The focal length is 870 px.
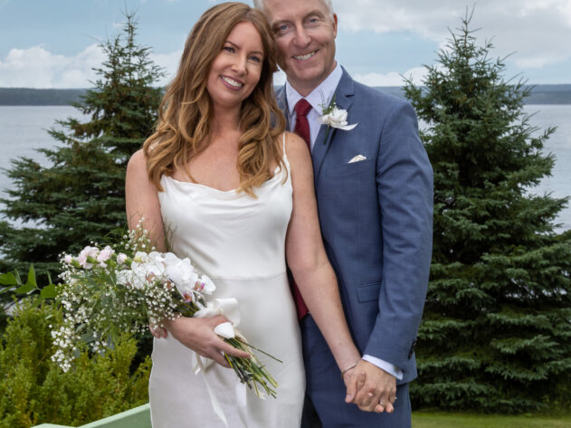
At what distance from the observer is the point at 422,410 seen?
11298 millimetres

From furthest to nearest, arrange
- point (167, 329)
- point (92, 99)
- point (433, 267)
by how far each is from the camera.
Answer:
point (92, 99) > point (433, 267) > point (167, 329)

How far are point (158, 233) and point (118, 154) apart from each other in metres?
10.4

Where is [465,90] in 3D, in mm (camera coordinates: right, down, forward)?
(2383, -1641, 11569)

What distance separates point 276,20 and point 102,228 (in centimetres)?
976

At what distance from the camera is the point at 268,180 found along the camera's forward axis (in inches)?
105

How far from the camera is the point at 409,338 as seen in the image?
2.67m

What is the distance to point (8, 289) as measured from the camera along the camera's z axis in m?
3.00

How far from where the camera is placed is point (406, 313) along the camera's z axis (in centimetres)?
265

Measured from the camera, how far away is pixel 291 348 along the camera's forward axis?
2.73m

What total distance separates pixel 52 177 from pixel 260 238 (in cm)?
1076

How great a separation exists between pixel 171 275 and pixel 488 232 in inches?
354

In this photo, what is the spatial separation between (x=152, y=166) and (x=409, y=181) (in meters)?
0.80

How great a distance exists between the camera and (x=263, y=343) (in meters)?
2.69

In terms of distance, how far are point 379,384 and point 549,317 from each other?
9037 mm

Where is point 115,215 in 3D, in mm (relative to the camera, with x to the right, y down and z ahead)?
(-2323, 24, 11921)

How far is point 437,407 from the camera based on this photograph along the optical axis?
1126 centimetres

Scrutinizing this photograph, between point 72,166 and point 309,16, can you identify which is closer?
point 309,16

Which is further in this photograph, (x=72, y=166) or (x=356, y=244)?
(x=72, y=166)

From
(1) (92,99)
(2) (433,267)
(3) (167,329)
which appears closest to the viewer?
(3) (167,329)

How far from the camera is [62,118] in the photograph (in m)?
13.5

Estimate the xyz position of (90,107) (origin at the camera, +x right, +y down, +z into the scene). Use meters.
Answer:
(-3.00, -1.64, 13.39)

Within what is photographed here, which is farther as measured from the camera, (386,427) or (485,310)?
(485,310)
